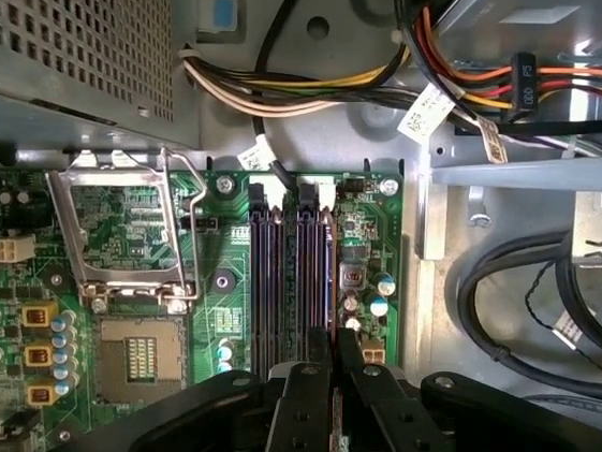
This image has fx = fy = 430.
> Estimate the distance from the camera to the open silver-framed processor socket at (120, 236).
Around 18.9 centimeters
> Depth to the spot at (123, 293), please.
Around 18.5 centimeters
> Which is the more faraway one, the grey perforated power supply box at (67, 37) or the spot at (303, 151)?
The spot at (303, 151)
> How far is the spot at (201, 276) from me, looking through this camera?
Around 19.1 centimeters
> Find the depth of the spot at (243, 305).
Around 19.4 centimeters
